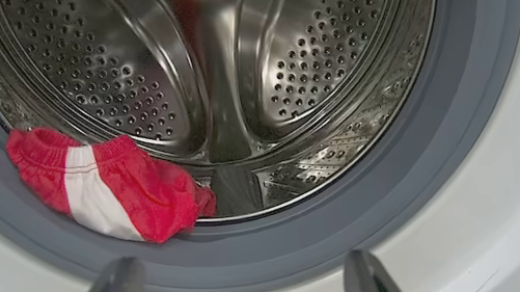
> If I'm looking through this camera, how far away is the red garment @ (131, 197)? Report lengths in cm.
33.2
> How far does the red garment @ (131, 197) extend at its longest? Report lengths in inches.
5.1
